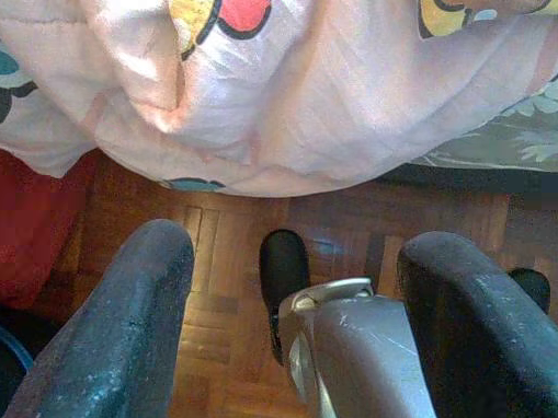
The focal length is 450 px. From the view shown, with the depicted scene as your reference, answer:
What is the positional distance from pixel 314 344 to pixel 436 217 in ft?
1.388

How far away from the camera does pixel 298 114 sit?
0.252 m

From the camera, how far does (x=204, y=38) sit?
0.201 meters

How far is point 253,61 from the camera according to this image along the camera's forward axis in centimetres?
22.0

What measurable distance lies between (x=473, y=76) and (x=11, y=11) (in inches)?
9.46

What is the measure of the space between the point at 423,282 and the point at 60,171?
408 millimetres

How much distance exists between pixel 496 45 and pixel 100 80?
212 millimetres

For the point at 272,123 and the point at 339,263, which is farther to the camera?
the point at 339,263

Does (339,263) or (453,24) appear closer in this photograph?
(453,24)

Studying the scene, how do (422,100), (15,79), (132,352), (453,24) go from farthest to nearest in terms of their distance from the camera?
(15,79) > (422,100) > (453,24) > (132,352)

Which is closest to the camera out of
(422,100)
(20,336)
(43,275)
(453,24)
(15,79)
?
(453,24)

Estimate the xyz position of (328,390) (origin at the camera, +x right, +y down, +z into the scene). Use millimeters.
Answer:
(32, 118, 281)

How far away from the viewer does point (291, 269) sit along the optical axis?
2.071 feet

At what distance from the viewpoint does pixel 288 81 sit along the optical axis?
0.793ft

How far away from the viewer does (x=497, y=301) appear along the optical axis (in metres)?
0.070

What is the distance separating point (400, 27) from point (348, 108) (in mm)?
48

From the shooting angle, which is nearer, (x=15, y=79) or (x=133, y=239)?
(x=133, y=239)

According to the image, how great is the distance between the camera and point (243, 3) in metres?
0.198

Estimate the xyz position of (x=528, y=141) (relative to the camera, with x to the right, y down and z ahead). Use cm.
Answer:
(18.8, -5.1, 33.8)

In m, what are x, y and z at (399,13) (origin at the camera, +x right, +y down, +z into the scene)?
(0.056, -0.091, 0.211)

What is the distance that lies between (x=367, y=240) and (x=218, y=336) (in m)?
0.270

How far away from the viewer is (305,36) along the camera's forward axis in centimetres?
22.2

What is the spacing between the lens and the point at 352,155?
0.282m
